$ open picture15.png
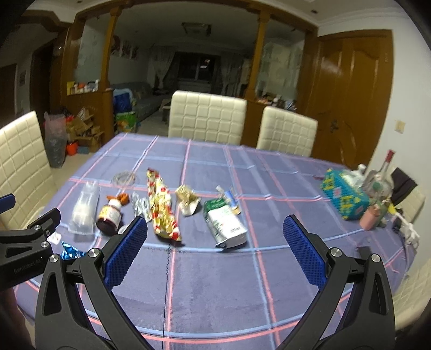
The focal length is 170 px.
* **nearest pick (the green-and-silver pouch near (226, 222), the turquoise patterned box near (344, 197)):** The green-and-silver pouch.
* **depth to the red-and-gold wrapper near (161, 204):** 335 millimeters.
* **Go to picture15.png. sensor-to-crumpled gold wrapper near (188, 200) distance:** 353 millimeters.
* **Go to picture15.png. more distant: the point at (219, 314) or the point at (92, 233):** The point at (92, 233).
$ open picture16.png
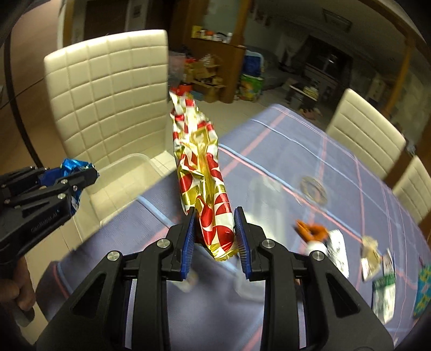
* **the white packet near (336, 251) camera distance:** 171 millimeters.
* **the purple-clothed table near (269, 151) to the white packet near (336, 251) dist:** 228 millimeters.
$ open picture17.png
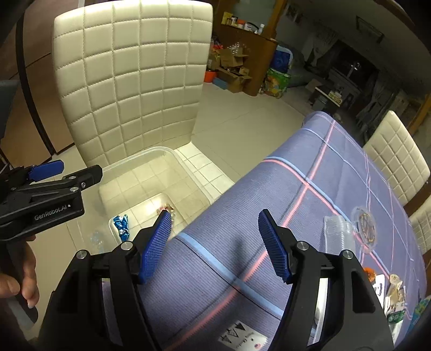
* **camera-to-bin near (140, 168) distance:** 379 millimeters.
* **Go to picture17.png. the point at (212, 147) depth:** 1321 millimeters.
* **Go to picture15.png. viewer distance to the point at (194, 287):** 215 millimeters.
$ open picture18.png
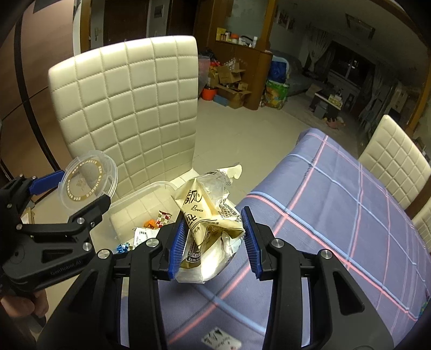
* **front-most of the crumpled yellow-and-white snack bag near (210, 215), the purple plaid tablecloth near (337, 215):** The crumpled yellow-and-white snack bag.
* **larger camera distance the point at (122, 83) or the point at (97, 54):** The point at (122, 83).
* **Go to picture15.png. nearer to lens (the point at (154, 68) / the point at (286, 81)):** The point at (286, 81).
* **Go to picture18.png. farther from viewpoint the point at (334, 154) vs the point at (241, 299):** The point at (334, 154).
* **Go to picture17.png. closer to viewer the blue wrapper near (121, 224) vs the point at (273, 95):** The blue wrapper near (121, 224).
